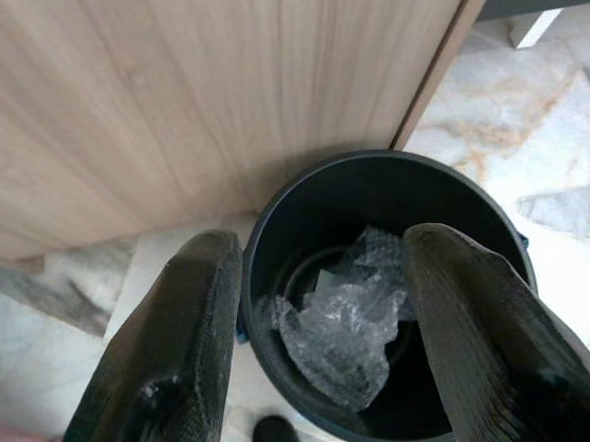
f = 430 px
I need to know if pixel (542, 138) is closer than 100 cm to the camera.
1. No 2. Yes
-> 2
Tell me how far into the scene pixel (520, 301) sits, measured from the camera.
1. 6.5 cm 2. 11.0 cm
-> 1
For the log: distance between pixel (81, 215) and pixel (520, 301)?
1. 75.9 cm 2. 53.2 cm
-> 2
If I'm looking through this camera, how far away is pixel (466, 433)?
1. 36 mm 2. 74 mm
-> 2
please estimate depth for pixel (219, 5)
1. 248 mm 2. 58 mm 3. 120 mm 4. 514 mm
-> 1
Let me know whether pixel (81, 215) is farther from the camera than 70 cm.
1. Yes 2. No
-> 2
